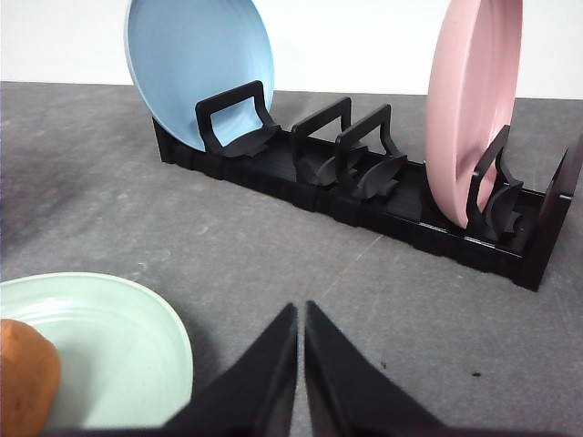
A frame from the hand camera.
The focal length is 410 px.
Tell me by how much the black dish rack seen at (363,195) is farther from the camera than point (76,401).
5.8 inches
